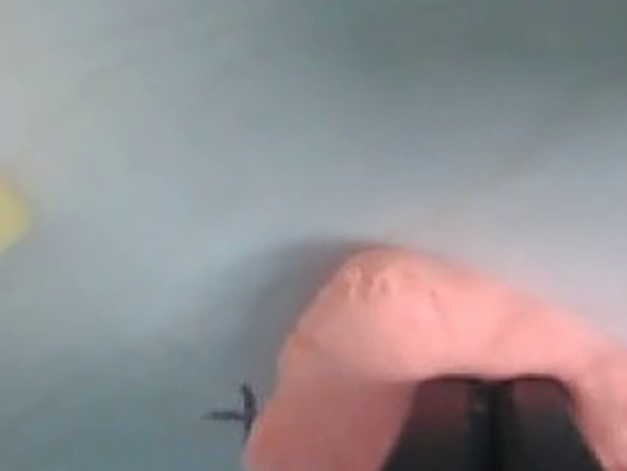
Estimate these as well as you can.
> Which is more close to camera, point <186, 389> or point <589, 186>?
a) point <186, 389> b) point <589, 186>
b
